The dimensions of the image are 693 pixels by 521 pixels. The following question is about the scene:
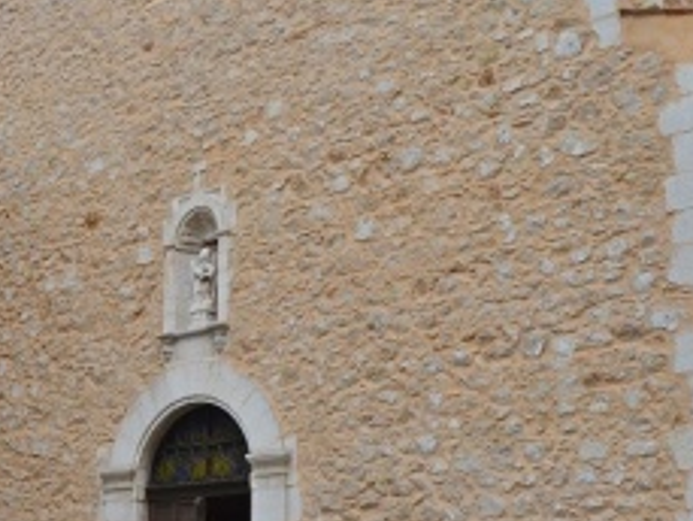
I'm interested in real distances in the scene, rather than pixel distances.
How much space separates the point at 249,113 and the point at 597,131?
3080mm

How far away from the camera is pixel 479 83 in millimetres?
10137

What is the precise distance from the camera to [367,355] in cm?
1017

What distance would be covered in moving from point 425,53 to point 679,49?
1.95 metres

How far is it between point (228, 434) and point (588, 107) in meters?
3.68

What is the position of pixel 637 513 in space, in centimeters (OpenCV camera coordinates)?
(166, 146, 874)

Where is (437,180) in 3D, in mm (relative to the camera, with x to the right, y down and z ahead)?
(614, -555, 10140)

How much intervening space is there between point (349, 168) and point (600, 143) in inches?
78.4

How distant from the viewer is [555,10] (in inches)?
389

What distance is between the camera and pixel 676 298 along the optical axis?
8908 mm

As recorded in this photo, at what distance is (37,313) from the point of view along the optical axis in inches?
495

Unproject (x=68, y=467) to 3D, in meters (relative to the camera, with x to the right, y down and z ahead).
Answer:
(-2.30, 1.72, 11.85)

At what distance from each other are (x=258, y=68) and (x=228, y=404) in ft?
8.86

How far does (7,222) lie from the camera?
13.2 metres

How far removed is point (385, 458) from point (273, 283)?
1.70 m

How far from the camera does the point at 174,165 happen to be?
11.9m

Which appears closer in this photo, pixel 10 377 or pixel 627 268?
pixel 627 268

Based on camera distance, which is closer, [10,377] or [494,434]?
[494,434]

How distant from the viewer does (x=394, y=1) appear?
35.4ft

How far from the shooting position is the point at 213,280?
11.4 m

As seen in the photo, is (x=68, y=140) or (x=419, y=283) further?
(x=68, y=140)
